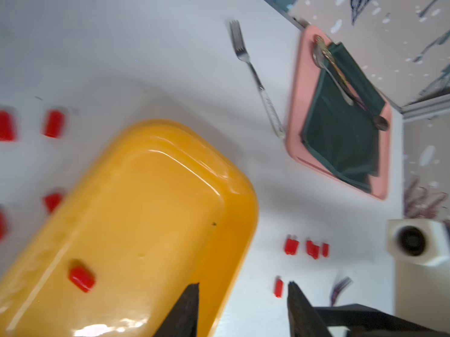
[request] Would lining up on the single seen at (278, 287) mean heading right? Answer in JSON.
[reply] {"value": true}
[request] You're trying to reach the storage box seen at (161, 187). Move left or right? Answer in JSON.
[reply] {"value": "left"}
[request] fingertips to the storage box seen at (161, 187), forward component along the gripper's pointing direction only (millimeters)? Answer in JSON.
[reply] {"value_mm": 146}
